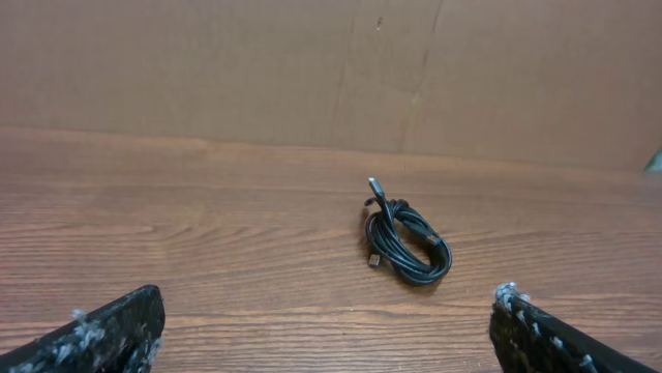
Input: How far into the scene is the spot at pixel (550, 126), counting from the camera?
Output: 72.0 centimetres
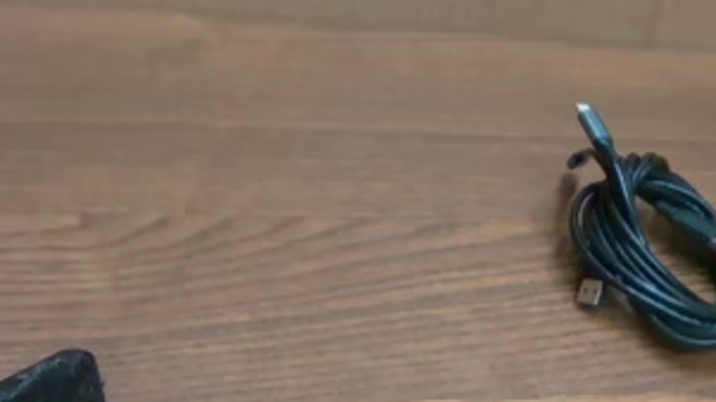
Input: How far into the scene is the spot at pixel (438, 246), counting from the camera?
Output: 39.4 centimetres
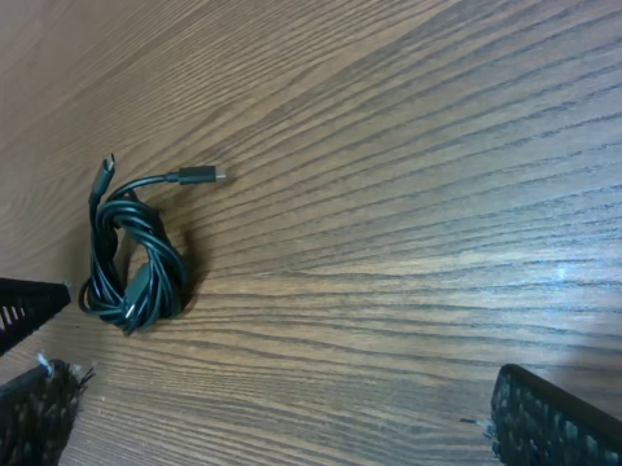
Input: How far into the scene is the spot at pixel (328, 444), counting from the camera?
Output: 20.6 centimetres
